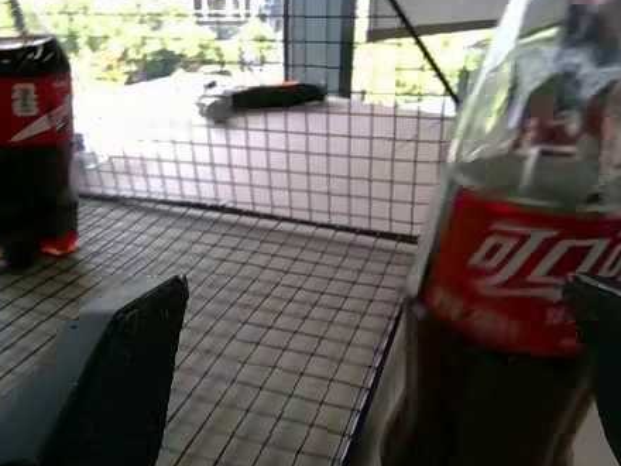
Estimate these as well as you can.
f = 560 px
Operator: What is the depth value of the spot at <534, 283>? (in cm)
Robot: ~12.5 centimetres
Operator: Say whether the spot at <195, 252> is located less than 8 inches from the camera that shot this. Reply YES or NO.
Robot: NO
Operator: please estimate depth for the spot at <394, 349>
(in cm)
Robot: ~24.2 centimetres
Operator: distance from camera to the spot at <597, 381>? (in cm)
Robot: ~8.6 centimetres
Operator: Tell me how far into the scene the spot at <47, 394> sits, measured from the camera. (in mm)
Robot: ~61 millimetres
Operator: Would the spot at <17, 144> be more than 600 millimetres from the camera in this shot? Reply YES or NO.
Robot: NO
